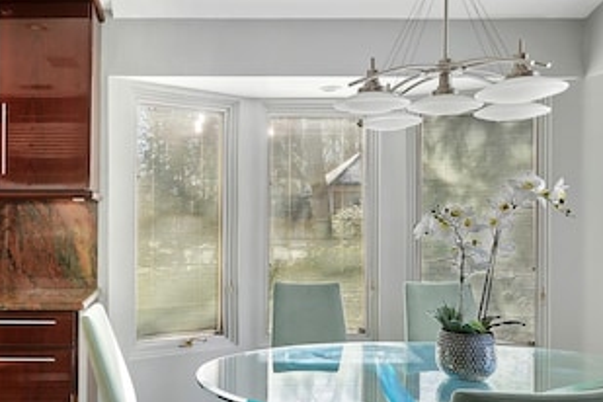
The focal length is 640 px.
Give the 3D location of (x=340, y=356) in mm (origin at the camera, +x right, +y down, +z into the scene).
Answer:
(142, 593, 2431)

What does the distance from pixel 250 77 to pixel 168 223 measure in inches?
37.5

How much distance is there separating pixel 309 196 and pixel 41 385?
6.29 feet

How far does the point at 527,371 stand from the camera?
7.52ft

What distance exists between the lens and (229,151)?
12.6 ft

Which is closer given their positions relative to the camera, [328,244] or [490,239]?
[490,239]

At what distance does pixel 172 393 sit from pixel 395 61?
7.38 feet

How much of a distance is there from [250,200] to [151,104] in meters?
0.81

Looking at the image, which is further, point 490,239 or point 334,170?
point 334,170

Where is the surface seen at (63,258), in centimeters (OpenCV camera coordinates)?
(-130, 31, 333)

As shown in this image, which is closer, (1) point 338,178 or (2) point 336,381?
(2) point 336,381

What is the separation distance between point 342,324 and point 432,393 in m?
1.15

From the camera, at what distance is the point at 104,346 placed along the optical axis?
1.96 metres

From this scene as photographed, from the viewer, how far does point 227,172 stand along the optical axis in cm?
383

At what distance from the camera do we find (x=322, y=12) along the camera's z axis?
140 inches

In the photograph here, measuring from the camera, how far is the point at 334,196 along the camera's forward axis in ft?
12.9

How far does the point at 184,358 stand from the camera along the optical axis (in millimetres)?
3594

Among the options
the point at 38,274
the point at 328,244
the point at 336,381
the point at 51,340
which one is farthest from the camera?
the point at 328,244

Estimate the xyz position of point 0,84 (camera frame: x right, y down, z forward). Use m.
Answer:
(-1.45, -0.56, 2.95)

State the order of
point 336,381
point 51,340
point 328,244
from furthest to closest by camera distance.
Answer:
point 328,244, point 51,340, point 336,381

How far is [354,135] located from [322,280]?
91 centimetres

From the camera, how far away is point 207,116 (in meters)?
3.81

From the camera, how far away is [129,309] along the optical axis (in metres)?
3.39
